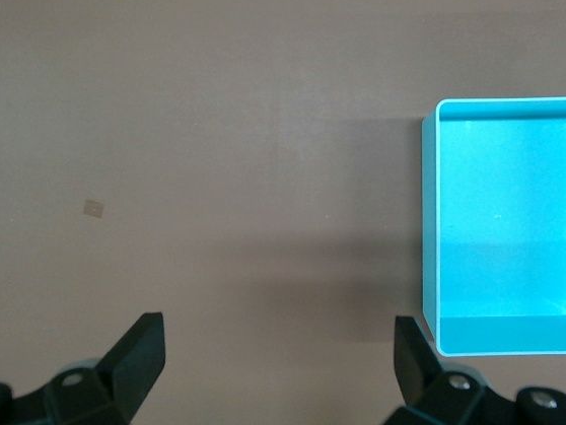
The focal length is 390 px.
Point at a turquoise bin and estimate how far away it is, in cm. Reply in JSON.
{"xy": [527, 175], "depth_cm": 57.6}
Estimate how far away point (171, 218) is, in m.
0.591
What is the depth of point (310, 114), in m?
0.581
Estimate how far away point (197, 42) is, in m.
0.580
